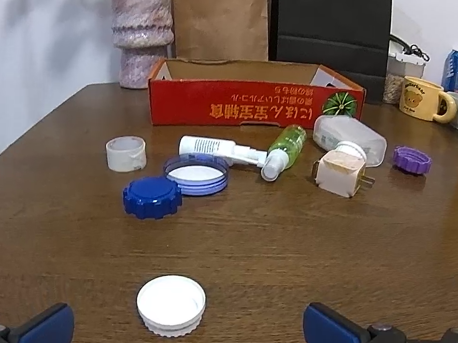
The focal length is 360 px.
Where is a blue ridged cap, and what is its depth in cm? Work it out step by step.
Position in the image: (152, 197)
Opposite edges: (122, 197), (181, 197)
Span in pixels = 181 - 122 = 59 px
True span ≈ 5.3 cm
Depth = focal length * true span / span in pixels = 360 * 5.3 / 59 = 32.3 cm
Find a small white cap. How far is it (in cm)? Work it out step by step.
Position in the image: (171, 303)
Opposite edges: (137, 306), (205, 306)
Span in pixels = 205 - 137 = 68 px
True span ≈ 4.0 cm
Depth = focal length * true span / span in pixels = 360 * 4.0 / 68 = 21.2 cm
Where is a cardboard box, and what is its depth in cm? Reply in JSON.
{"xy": [187, 92], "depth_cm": 49.3}
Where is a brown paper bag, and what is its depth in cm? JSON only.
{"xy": [219, 9], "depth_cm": 67.8}
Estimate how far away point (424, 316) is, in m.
0.211
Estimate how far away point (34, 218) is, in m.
0.319
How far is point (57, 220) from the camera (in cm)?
31.7
